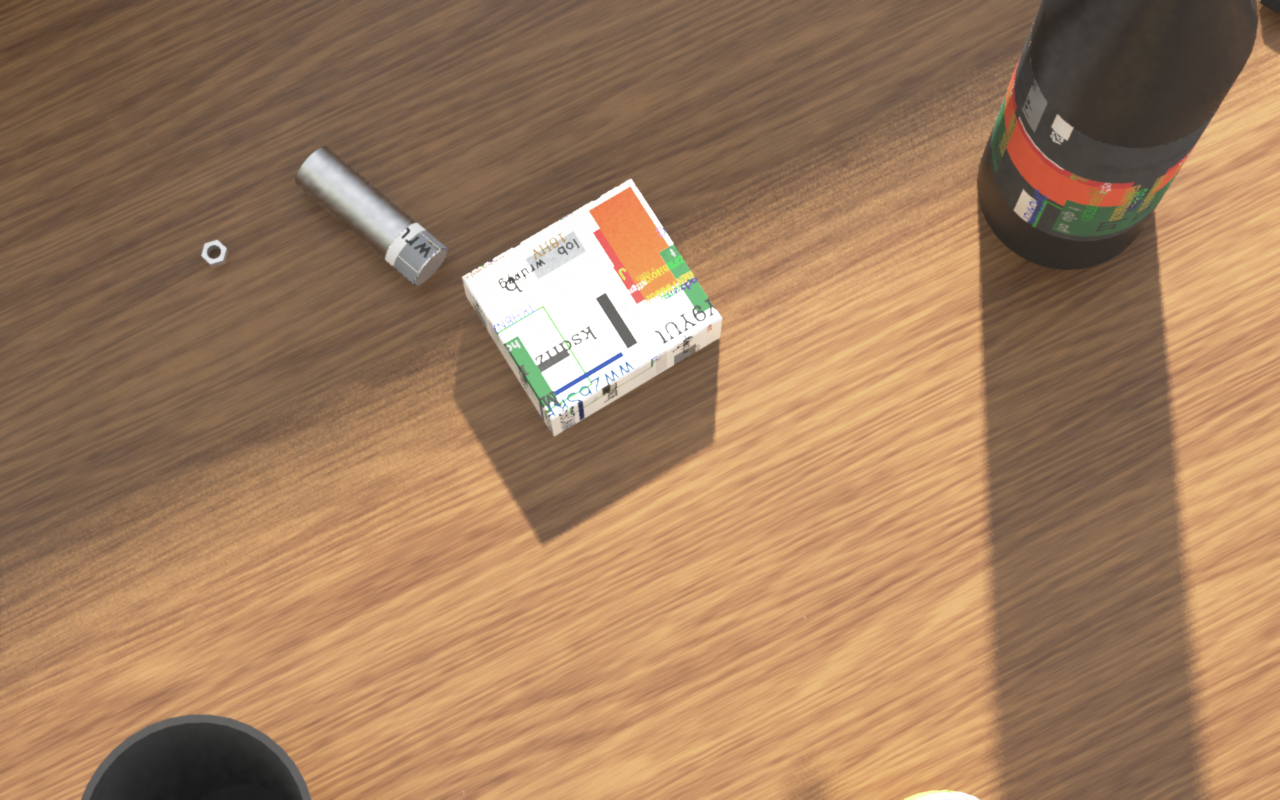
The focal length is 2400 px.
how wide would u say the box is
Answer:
0.084 metres
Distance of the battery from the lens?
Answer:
1.013 metres
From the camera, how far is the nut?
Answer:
1.029 metres
